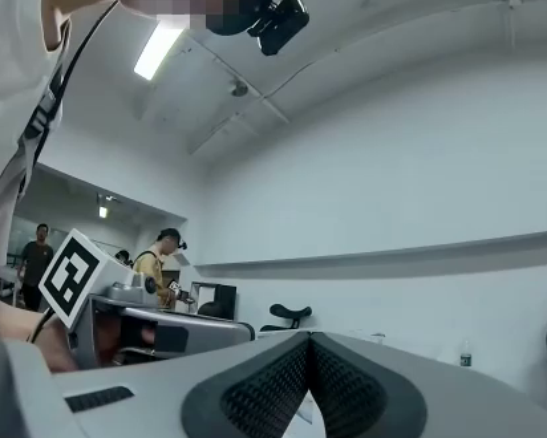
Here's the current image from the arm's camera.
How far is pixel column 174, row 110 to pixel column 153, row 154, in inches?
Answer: Straight-line distance, pixel column 174, row 110 to pixel column 153, row 154: 26.1 inches.
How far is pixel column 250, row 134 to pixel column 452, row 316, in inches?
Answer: Straight-line distance, pixel column 250, row 134 to pixel column 452, row 316: 109.3 inches.
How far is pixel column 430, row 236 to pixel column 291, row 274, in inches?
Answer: Straight-line distance, pixel column 430, row 236 to pixel column 291, row 274: 45.2 inches.
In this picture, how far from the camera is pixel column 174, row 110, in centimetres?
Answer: From the lens, pixel column 174, row 110 is about 251.9 centimetres away.
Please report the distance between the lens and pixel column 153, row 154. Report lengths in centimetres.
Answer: Pixel column 153, row 154 is at a depth of 270.0 centimetres.
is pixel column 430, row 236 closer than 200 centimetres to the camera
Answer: Yes.
